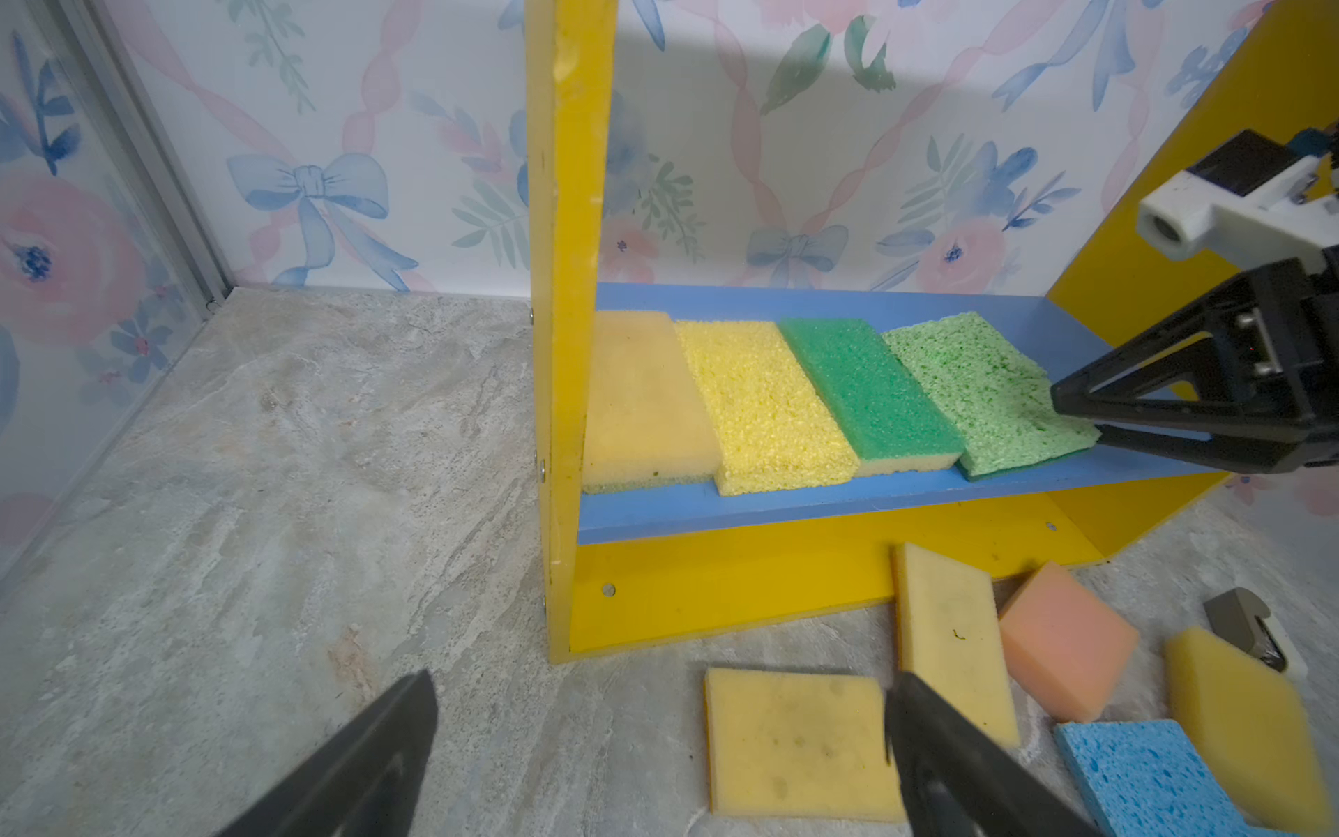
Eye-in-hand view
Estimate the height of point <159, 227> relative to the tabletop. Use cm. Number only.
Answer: 5.4
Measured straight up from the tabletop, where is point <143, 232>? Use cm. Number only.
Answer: 5.2
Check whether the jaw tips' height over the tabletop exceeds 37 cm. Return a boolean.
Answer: False
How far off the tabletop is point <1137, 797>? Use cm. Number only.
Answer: 2.0
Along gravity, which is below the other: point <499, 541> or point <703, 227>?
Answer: point <499, 541>
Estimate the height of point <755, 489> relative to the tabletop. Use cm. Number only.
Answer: 14.7
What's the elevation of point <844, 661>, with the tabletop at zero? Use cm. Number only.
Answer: 0.0
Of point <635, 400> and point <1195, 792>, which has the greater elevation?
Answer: point <635, 400>
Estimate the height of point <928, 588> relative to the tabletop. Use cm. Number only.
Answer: 3.0
